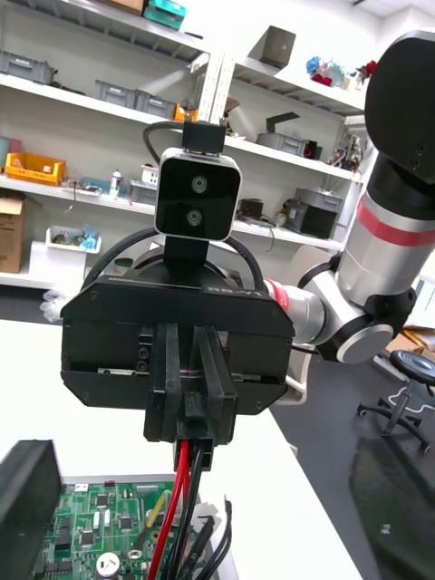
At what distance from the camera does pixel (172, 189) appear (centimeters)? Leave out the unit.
18.1
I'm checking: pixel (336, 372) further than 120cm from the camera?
Yes
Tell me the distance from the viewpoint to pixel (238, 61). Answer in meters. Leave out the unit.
2.294
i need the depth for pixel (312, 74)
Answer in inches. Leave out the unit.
103.4
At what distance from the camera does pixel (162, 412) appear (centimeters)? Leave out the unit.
12.3
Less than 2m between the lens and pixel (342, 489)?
Yes
